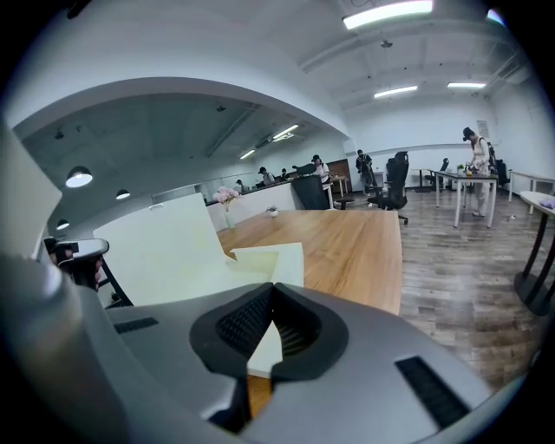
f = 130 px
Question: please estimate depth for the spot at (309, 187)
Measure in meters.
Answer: 1.553 meters

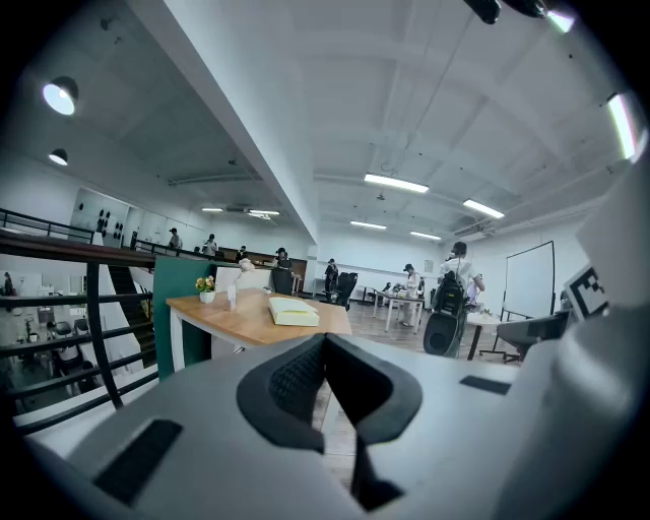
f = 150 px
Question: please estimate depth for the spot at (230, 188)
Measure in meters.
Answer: 4.501 meters

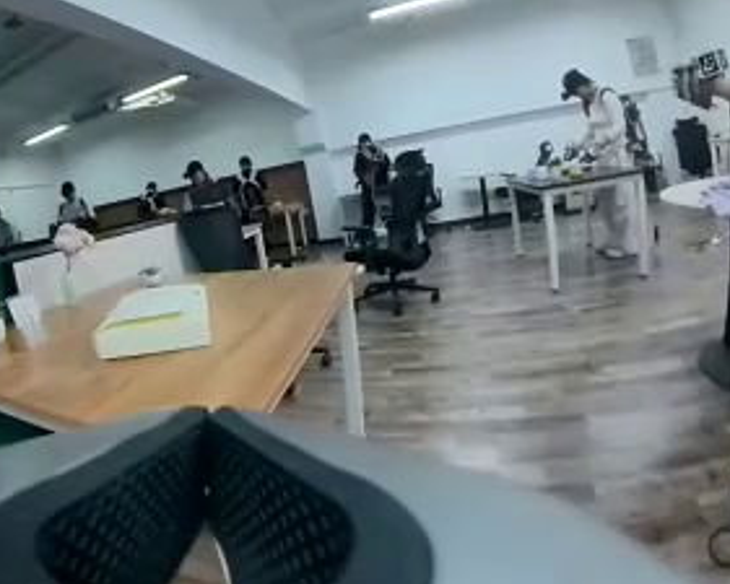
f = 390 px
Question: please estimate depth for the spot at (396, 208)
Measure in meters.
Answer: 2.798 meters

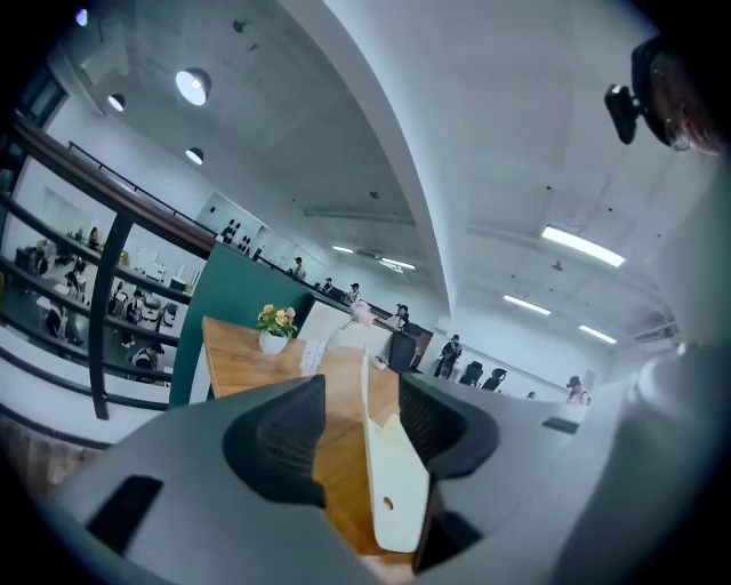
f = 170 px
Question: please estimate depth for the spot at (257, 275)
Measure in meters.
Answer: 0.572 meters

